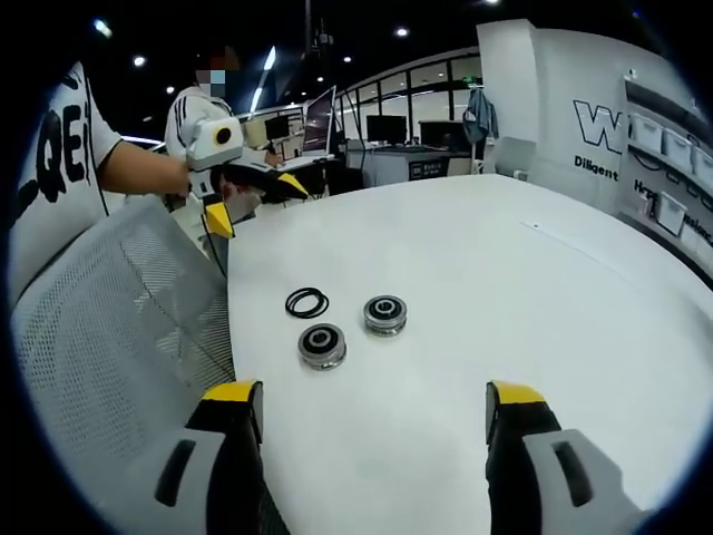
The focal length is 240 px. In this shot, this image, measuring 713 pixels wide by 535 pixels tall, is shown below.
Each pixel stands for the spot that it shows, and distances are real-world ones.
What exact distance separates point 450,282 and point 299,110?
5.701 m

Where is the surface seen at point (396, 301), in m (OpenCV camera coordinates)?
(0.029, 0.028, 0.232)

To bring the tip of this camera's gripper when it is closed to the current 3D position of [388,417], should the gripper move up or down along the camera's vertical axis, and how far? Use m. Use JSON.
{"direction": "down", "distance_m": 0.044}

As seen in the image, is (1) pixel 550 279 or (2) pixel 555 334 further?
(1) pixel 550 279

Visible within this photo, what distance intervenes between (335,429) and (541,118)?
8.370 ft

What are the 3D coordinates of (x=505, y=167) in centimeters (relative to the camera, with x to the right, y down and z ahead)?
(135.3, -103.6, 185.3)

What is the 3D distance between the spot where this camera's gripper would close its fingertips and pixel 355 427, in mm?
55

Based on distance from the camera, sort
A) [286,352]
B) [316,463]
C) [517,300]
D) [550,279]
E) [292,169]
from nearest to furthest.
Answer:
1. [316,463]
2. [286,352]
3. [517,300]
4. [550,279]
5. [292,169]

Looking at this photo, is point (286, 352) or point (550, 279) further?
point (550, 279)

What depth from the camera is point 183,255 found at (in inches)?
10.05

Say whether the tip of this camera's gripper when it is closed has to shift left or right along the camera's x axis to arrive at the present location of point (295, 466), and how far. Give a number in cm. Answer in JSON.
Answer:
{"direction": "left", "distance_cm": 5.3}

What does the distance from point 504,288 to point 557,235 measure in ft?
0.954

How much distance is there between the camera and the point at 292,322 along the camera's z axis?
24.5cm

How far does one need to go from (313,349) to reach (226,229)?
0.151 metres

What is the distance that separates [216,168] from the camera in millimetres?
240

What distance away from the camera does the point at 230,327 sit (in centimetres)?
24.2

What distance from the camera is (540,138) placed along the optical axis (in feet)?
4.801

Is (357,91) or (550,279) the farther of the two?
(357,91)

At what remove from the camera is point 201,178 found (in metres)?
0.220

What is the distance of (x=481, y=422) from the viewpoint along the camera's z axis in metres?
0.133

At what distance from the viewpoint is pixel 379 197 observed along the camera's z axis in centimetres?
63.4

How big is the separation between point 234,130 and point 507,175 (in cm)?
237.4

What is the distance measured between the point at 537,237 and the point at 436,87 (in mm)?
3740

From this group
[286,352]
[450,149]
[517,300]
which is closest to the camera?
[286,352]

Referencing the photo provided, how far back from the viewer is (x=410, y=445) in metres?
0.129

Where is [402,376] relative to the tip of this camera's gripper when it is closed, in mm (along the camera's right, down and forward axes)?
(26, 23, 55)

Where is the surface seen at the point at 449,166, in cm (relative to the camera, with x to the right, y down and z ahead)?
(81.3, -105.3, 205.4)
